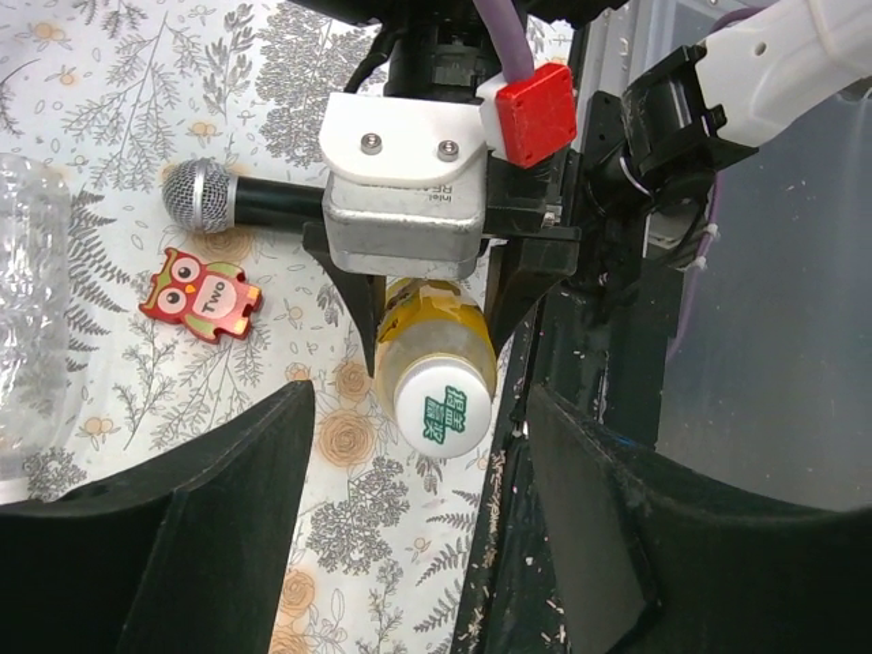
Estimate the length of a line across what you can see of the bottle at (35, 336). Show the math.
True size ≈ 18.0 cm
Endpoints: (35, 162), (35, 453)
Apparent size = 453 - 162 = 291 px
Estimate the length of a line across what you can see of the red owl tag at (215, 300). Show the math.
True size ≈ 6.7 cm
Endpoints: (155, 275), (249, 315)
Apparent size = sqrt((249 - 155)^2 + (315 - 275)^2) = 102 px
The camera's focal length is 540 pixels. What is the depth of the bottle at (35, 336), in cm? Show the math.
Depth = focal length * true size / apparent size = 540 * 18.0 / 291 = 33.4 cm
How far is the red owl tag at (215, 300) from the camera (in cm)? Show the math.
Depth = focal length * true size / apparent size = 540 * 6.7 / 102 = 35.5 cm
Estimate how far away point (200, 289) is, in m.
0.36
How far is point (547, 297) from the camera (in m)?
0.45
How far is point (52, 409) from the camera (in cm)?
34.0
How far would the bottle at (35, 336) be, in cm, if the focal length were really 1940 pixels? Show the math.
Depth = focal length * true size / apparent size = 1940 * 18.0 / 291 = 120.0 cm
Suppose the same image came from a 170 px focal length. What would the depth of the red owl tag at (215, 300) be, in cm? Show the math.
Depth = focal length * true size / apparent size = 170 * 6.7 / 102 = 11.2 cm
